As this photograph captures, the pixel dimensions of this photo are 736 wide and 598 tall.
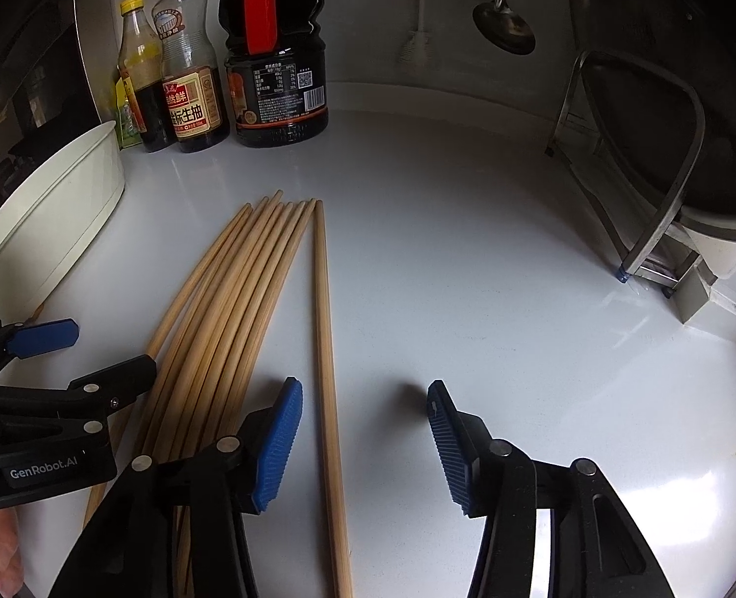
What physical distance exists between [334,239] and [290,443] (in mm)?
121

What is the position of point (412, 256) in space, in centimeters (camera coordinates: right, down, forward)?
(2.6, -2.5, 17.3)

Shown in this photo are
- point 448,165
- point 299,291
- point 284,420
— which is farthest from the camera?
point 448,165

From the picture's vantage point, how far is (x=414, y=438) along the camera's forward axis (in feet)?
0.37

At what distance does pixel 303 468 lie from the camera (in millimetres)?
103

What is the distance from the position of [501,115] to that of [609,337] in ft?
0.98

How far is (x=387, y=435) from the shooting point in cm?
11.3

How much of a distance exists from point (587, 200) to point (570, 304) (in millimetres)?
168

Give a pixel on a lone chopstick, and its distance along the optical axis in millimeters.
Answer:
[325,328], 140 millimeters

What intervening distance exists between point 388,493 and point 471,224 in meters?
0.17

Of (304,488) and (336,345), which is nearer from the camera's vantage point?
(304,488)

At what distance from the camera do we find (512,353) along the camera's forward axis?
0.14 m

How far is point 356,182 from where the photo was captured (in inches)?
8.69

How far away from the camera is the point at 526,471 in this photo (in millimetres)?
61

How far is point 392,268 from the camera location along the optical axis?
0.547 feet

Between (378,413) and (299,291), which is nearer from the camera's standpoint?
(378,413)

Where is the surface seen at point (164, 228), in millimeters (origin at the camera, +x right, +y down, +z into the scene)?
(-159, -58, 193)

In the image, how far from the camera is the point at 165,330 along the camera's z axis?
5.38 inches
